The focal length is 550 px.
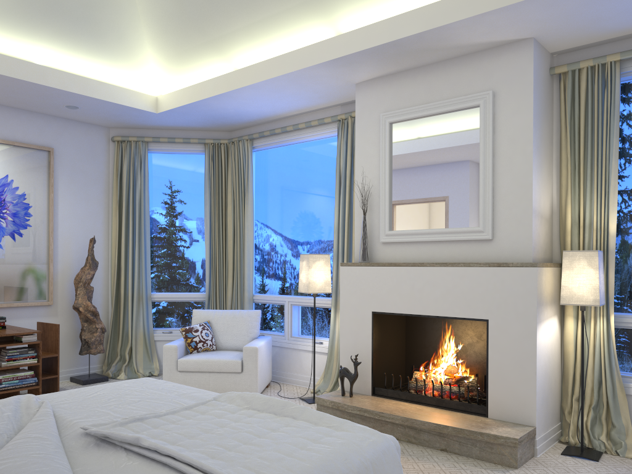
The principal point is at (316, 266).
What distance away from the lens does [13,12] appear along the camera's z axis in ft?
12.8

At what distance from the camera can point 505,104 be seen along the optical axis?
11.2ft

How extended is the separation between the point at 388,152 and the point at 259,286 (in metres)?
2.17

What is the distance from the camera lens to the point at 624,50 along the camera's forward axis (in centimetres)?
334

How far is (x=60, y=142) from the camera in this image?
517 cm

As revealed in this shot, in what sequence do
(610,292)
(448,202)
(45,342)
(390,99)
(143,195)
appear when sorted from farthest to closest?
(143,195) → (45,342) → (390,99) → (448,202) → (610,292)

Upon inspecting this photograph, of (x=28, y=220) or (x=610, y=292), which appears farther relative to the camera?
(x=28, y=220)

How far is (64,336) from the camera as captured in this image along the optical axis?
5209mm

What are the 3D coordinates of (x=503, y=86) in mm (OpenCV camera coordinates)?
(1179, -1127, 3429)

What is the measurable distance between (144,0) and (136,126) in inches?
61.2

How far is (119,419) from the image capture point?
1.95m

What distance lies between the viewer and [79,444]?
5.83 ft

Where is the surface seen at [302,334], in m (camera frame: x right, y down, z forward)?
(-0.13, 0.63, 5.06)

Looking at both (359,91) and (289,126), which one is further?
(289,126)

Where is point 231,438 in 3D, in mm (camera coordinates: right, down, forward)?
(-275, 558, 1773)

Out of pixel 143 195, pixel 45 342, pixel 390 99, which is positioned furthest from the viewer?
pixel 143 195

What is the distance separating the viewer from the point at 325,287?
4.43 m

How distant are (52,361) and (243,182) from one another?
2388mm

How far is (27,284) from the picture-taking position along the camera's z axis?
16.2 feet

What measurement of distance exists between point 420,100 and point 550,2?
1.08 metres

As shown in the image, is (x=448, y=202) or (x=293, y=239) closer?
(x=448, y=202)

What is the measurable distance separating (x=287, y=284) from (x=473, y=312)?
2.22m

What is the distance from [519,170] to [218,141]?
10.6 ft
